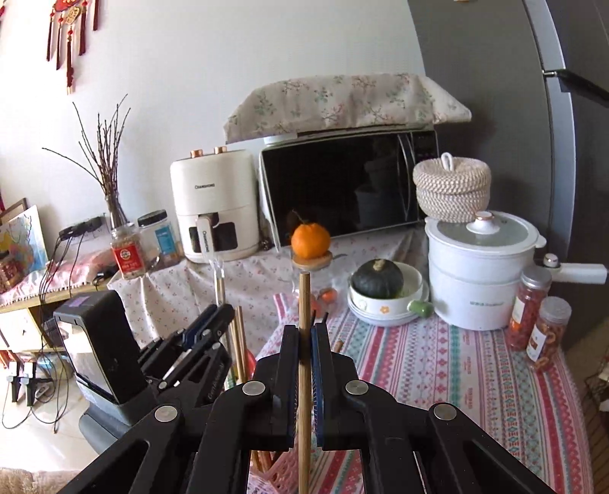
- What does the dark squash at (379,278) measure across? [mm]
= 106
